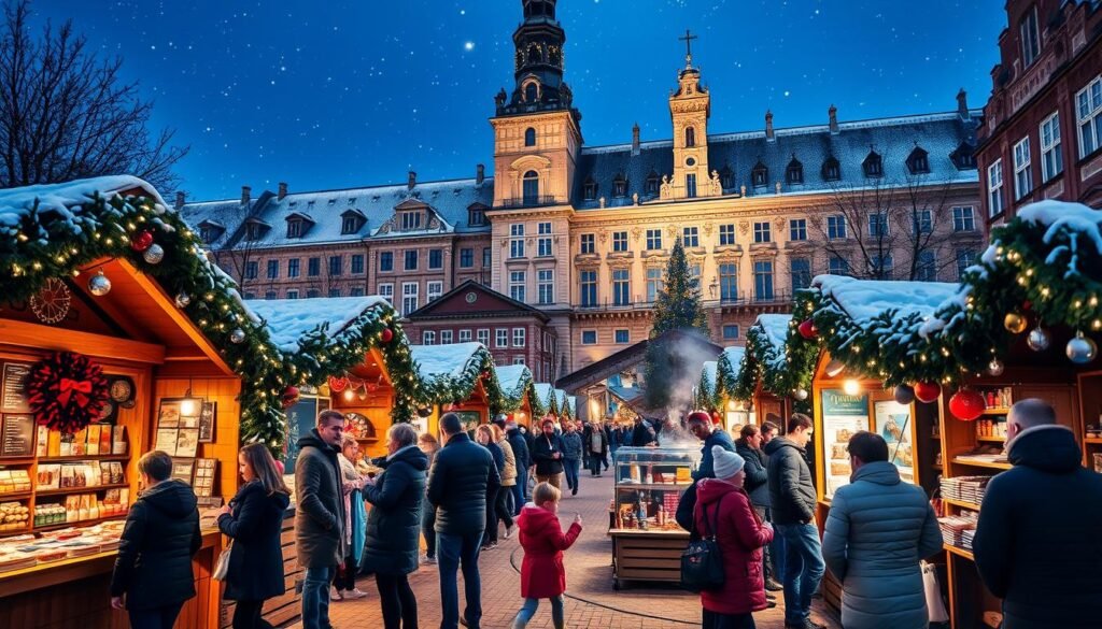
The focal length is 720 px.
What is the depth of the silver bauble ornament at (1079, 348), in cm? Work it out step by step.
Opposite edges: (1065, 348), (1098, 348)
Physical size ≈ 19.8 cm
Size in pixels = 1098 - 1065 = 33 px
Distance = focal length × physical size / size in pixels = 720 × 19.8 / 33 = 432.0 cm
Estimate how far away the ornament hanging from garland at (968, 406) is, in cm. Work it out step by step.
Opposite edges: (947, 404), (985, 404)
Physical size ≈ 33.7 cm
Size in pixels = 985 - 947 = 38 px
Distance = focal length × physical size / size in pixels = 720 × 33.7 / 38 = 638.5 cm
